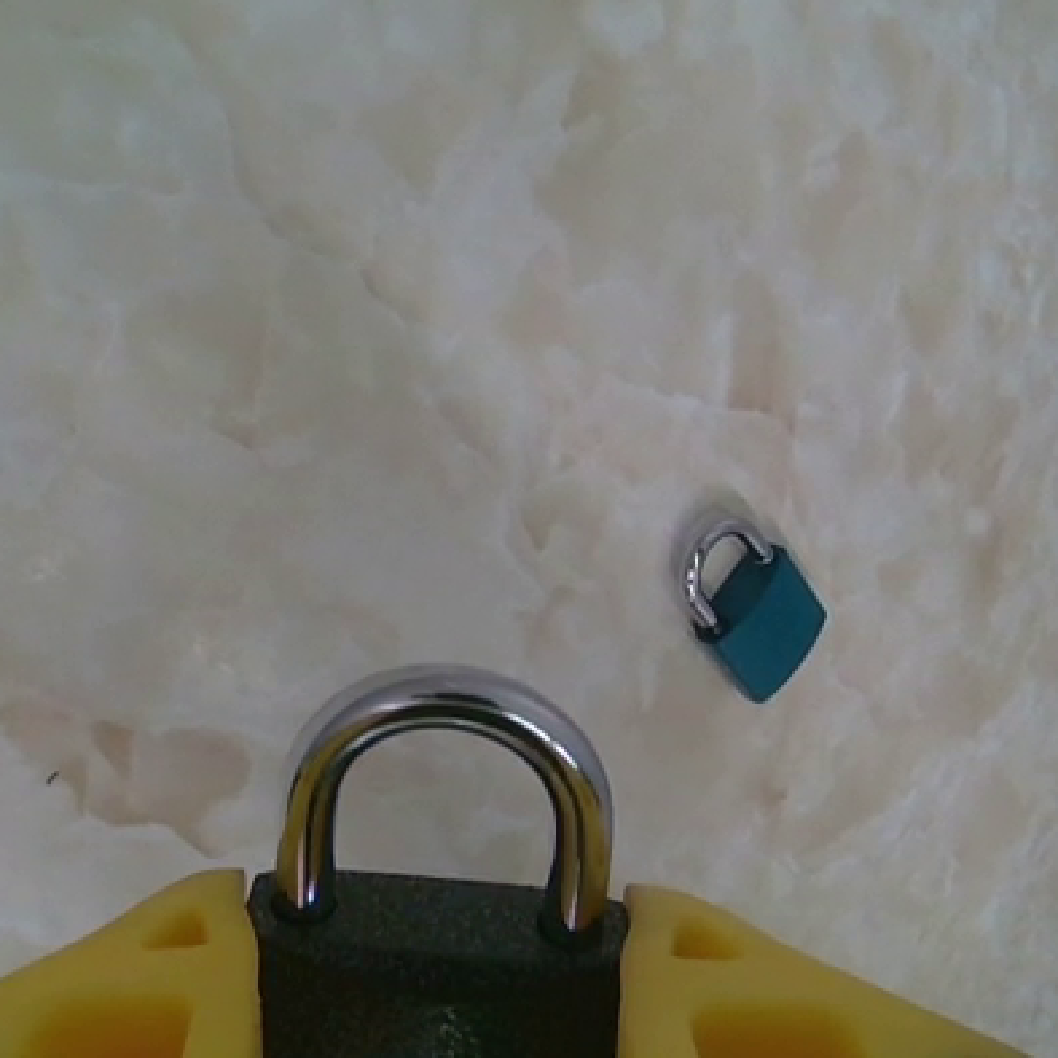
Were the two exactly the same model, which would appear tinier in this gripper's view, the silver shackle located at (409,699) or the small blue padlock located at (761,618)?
the small blue padlock
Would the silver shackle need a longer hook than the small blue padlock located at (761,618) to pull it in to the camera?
no
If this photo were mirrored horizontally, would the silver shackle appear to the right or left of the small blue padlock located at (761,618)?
right
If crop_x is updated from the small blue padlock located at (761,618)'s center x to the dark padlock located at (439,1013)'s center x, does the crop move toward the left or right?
left
